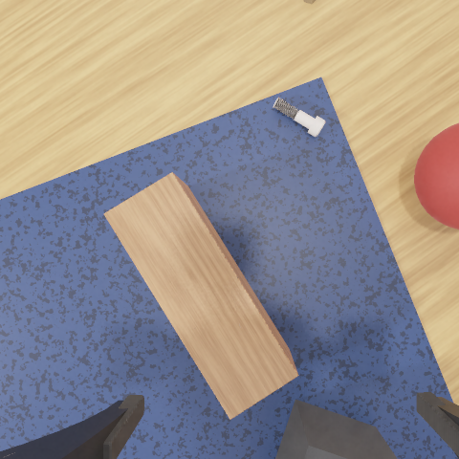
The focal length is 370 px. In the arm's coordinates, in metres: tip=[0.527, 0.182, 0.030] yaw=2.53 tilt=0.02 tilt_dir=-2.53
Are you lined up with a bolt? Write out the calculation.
Bolt: pixel (300, 117)
Going straight down, the gripper lands at: (271, 352)
Error right in the picture ~ 0.021 m
Error up in the picture ~ 0.142 m
Picture right, in the arm's axes = (cos(yaw), sin(yaw)) = (cos(2.53), sin(2.53)) = (-0.819, 0.574)
Picture up, in the arm's axes = (-sin(yaw), cos(yaw)) = (-0.574, -0.819)
Move = error right * picture right + error up * picture up = 0.021 * (-0.819, 0.574) + 0.142 * (-0.574, -0.819) = (-0.099, -0.104) m
Target = tip + move = (0.527, 0.182) + (-0.099, -0.104) = (0.428, 0.078) m
Distance to move = sqrt((-0.099)**2 + (-0.104)**2) = 0.144 m
Lined up (within 0.02 m)? 0.144 >= 0.02, so no
